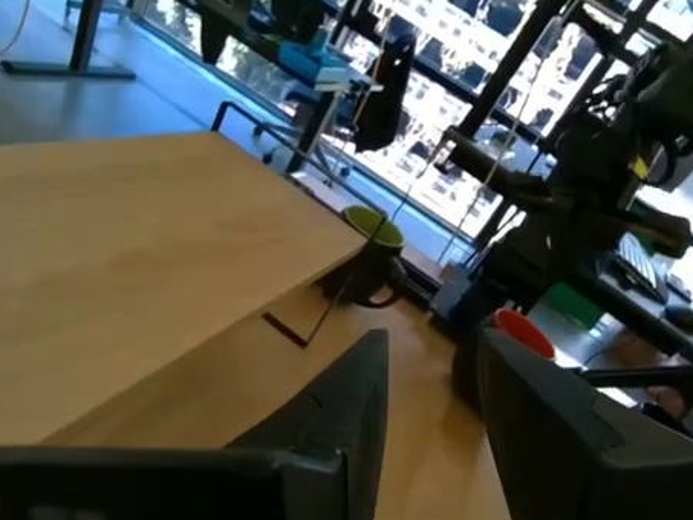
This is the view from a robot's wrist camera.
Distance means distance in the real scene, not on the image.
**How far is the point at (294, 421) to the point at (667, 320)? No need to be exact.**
It's about 1.23 m.

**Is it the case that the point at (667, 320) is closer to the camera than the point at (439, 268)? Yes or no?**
No

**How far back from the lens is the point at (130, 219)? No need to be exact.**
Close to 0.34 m.

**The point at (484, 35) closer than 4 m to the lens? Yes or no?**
Yes

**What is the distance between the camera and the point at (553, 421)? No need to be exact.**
About 0.07 m.

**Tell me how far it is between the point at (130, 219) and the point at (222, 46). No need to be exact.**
Approximately 2.27 m.

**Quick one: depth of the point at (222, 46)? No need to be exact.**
2.35 m, roughly.

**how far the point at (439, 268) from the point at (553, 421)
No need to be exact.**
Roughly 0.79 m.

